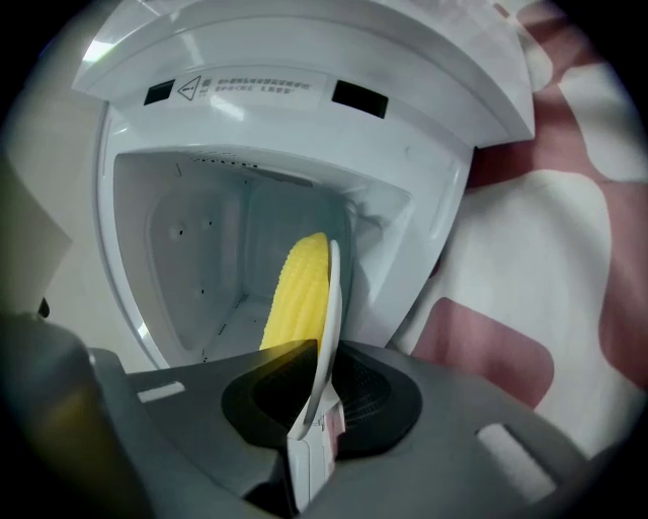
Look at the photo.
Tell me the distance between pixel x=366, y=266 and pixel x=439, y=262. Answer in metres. 0.052
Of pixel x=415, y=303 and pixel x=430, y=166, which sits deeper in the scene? pixel x=415, y=303
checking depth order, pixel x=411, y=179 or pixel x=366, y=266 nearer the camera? pixel x=411, y=179
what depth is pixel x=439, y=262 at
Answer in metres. 0.090
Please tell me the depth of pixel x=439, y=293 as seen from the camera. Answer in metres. 0.086
